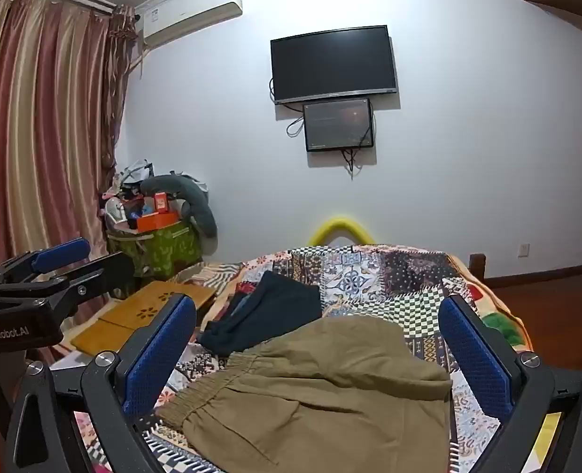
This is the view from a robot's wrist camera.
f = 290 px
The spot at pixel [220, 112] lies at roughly 179.1cm from the camera.
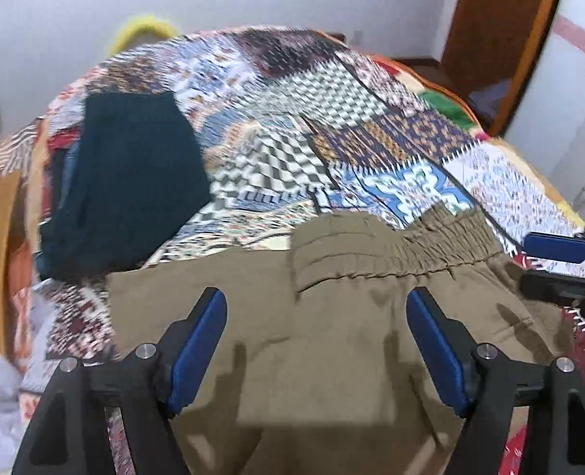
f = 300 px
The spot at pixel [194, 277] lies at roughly 20.2cm from the camera.
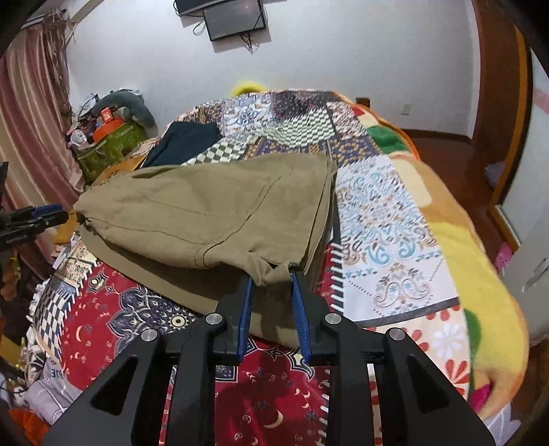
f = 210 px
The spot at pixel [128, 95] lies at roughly 117.5cm from the camera.
